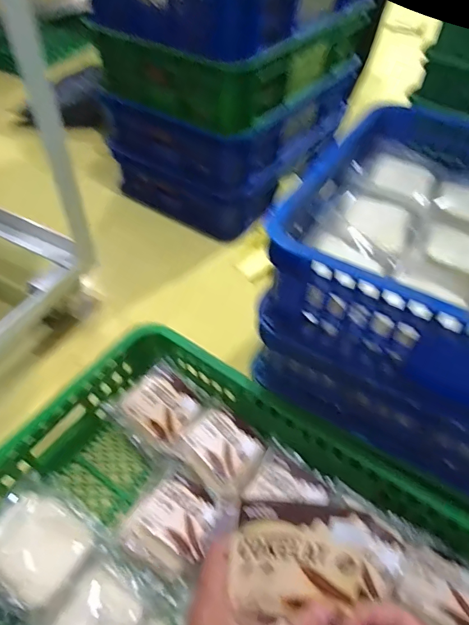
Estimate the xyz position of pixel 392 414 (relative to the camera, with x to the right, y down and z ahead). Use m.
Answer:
(0.197, 0.127, 0.526)

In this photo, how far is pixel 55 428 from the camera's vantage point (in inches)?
24.35

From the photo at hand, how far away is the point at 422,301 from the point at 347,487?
1.012 ft

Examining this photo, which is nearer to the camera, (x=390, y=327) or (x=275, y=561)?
(x=275, y=561)

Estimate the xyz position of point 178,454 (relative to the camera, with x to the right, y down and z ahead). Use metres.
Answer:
(-0.079, 0.199, 0.594)

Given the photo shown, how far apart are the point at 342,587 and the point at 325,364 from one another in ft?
0.920

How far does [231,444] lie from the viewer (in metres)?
0.603

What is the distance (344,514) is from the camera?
0.282 metres

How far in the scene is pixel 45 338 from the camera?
32.17 inches

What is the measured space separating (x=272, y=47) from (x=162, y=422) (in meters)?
0.693

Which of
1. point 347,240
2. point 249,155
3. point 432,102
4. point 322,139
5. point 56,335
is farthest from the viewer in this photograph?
point 322,139

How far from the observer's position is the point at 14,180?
1531mm

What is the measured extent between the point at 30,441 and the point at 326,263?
44.7cm

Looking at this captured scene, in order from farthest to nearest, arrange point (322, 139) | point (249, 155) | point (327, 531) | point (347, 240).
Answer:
point (322, 139)
point (249, 155)
point (347, 240)
point (327, 531)

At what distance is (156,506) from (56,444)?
19.1 centimetres

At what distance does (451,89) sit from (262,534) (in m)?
0.751

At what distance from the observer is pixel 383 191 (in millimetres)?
600

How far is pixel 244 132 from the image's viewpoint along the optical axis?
86.7 centimetres

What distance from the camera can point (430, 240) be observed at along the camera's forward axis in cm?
55.1

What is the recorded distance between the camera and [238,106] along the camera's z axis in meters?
0.818

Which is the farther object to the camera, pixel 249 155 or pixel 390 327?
pixel 249 155

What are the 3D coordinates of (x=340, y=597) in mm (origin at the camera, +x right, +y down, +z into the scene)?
(74, 198, 294)
